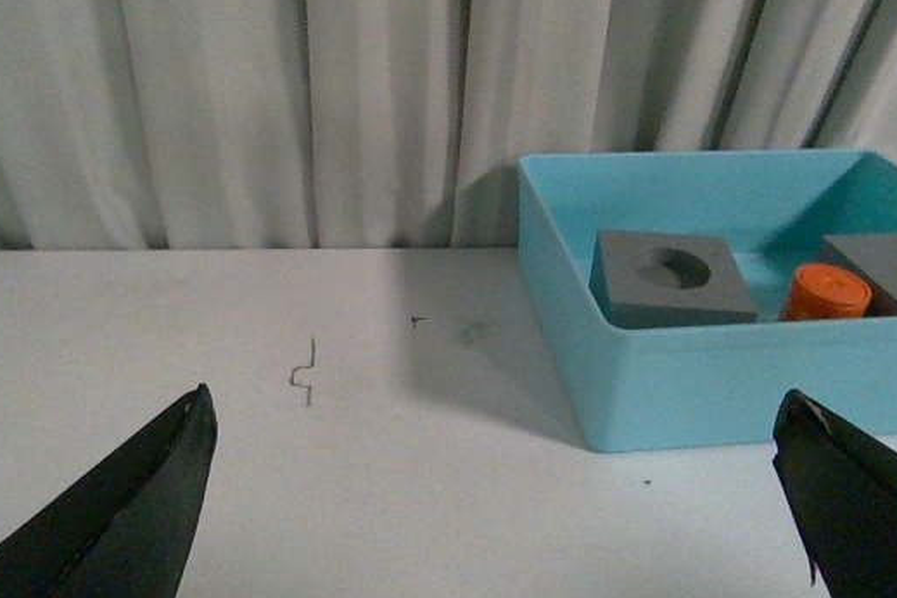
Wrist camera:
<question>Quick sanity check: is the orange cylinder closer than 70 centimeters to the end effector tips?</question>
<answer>yes</answer>
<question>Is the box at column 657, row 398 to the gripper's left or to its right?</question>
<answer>Right, I think.</answer>
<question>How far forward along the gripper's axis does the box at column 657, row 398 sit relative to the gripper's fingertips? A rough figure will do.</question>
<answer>22 centimeters forward.</answer>
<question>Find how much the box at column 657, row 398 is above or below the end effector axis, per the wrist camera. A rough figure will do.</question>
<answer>Just 20 centimeters down.</answer>
